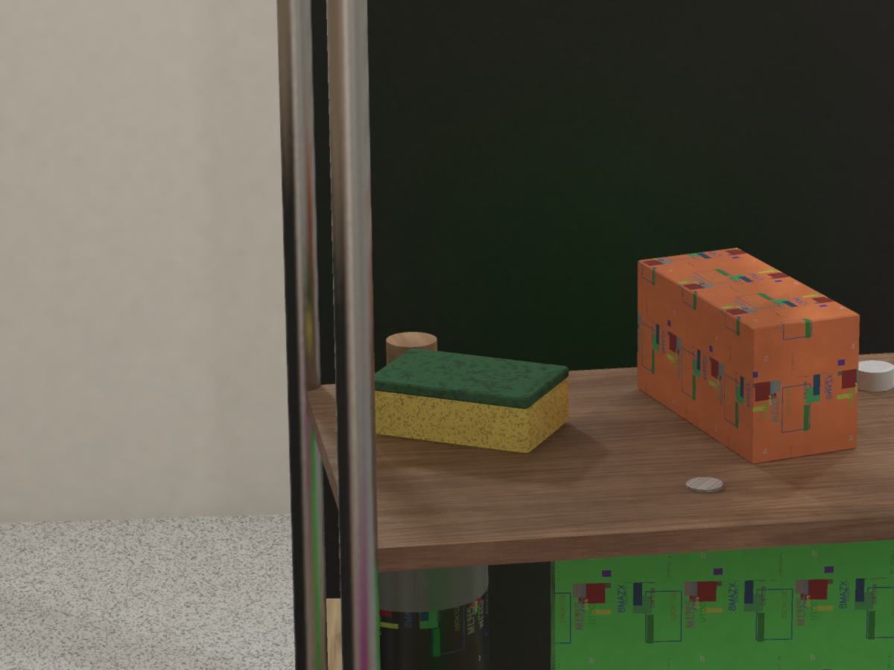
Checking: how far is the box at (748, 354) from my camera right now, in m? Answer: Its depth is about 1.81 m.
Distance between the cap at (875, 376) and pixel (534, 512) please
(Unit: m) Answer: ~0.27 m
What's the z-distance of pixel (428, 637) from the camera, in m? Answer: About 2.06 m from the camera.
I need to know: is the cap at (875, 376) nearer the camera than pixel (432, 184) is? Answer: Yep
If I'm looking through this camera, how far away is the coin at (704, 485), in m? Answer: Somewhere near 1.79 m.
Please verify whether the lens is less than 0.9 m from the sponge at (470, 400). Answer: Nope
